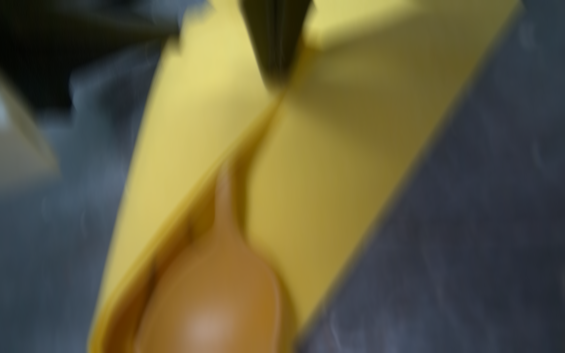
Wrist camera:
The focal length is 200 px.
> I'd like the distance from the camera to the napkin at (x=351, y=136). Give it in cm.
7.2
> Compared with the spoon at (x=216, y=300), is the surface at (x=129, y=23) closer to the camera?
no
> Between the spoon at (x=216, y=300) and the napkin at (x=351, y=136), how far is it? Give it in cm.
6.6
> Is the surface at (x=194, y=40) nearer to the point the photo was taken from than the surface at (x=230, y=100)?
no
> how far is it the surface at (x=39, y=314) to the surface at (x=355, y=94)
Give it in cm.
17.8
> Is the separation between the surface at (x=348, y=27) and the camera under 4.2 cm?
no
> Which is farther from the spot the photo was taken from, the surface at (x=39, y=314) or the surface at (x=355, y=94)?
surface at (x=39, y=314)
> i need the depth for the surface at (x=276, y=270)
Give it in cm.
6.4
